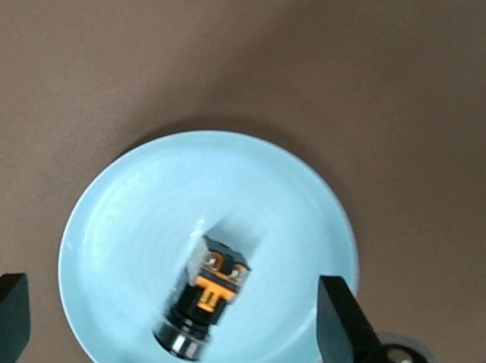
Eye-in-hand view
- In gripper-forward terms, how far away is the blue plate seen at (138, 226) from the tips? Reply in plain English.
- 5.6 inches.
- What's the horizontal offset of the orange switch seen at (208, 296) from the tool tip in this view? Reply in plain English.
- Roughly 0.5 inches to the right.
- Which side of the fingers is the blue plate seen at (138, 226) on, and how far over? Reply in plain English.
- About 1.2 inches to the left.
